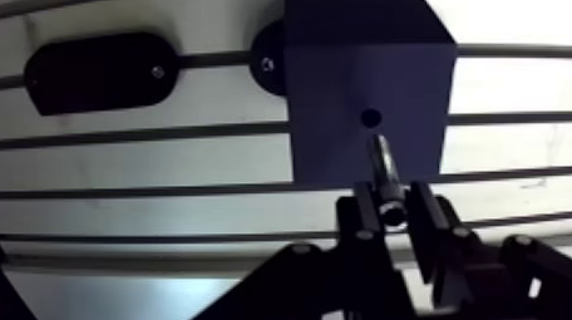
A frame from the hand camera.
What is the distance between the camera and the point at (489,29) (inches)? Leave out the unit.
10.2

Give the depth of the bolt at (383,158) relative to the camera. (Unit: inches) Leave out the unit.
7.5

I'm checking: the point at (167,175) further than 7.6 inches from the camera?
yes

